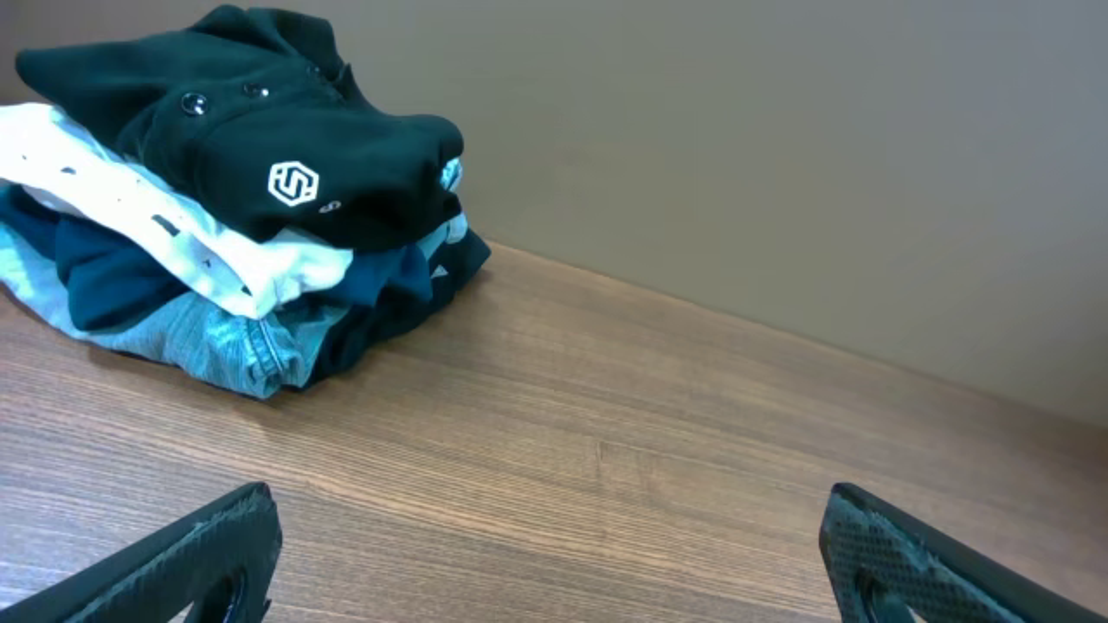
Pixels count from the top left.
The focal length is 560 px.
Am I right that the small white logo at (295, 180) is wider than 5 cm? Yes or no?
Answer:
No
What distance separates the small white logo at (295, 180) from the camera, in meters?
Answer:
0.270 m
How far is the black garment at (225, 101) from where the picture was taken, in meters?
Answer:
0.276 m
